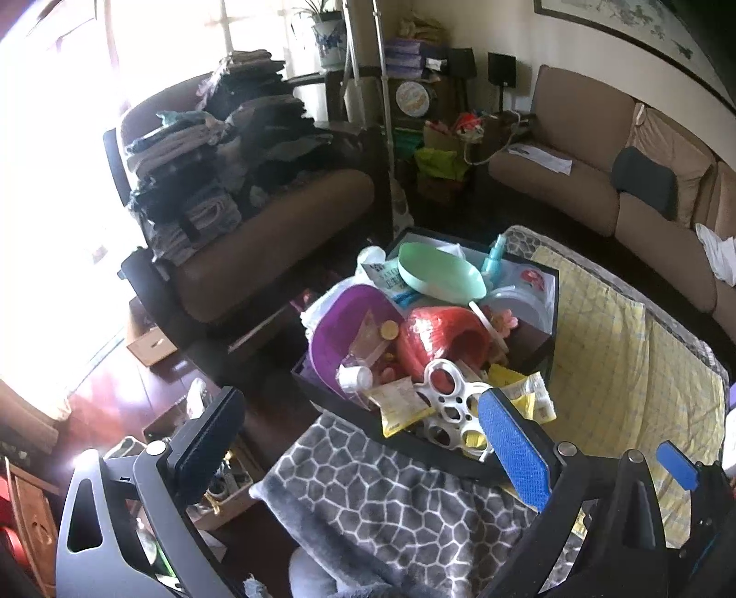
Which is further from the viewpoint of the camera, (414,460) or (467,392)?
(414,460)

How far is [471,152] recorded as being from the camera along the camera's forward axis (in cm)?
114.7

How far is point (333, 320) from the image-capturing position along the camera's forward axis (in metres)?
0.299

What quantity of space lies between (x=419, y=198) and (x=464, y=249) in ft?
3.990

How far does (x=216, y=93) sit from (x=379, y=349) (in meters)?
0.987

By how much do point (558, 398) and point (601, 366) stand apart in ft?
0.432

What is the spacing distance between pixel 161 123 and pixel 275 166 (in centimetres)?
40.4

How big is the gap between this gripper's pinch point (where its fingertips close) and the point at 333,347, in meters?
0.166

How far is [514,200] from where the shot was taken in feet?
3.546

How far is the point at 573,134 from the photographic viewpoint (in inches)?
39.22

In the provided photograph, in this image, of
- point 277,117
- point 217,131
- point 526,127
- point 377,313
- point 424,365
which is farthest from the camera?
point 526,127

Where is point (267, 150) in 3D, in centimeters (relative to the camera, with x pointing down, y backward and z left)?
(-48.6, -75.7, 29.5)

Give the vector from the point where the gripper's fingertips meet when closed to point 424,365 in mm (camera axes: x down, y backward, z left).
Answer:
(26, -151, -64)

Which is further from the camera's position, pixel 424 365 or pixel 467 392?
pixel 424 365

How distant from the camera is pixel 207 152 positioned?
0.613 meters

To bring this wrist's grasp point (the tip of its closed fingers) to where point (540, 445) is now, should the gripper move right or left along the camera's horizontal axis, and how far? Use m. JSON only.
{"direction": "right", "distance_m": 0.056}

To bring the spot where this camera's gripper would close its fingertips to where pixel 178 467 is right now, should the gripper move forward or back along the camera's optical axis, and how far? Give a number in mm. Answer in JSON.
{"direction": "back", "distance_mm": 70}

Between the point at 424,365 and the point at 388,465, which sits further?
the point at 388,465

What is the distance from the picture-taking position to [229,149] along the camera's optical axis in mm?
732

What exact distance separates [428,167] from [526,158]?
53.5cm

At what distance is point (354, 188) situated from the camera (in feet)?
2.836

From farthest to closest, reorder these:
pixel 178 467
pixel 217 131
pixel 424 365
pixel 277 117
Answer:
pixel 277 117 > pixel 217 131 > pixel 424 365 > pixel 178 467

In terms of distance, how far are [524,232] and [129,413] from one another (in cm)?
151.8

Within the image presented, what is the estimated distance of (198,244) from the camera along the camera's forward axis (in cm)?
66.0

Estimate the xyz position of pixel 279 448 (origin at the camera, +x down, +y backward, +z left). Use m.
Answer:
(0.432, -0.752, 0.247)

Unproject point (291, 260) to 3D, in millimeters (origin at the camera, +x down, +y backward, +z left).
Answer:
(-132, -801, 205)

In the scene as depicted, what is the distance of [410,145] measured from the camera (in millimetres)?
1412
